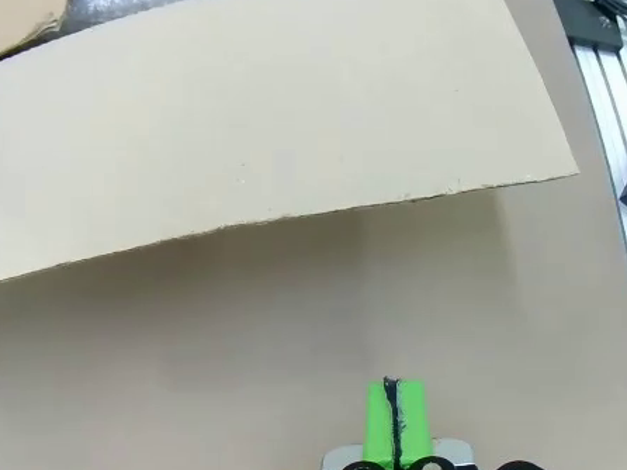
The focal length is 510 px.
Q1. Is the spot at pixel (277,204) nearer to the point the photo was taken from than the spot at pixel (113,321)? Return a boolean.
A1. true

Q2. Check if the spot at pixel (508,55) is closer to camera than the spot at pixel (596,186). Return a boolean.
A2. true

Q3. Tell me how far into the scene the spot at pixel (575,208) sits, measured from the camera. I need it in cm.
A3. around 29.9 cm

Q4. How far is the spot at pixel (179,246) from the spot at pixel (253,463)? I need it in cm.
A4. around 14.0 cm

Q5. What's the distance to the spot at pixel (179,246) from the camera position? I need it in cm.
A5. around 31.2 cm

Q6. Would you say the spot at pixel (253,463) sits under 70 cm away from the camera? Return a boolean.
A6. true

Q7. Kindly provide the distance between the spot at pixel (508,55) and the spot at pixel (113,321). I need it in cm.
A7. around 27.0 cm

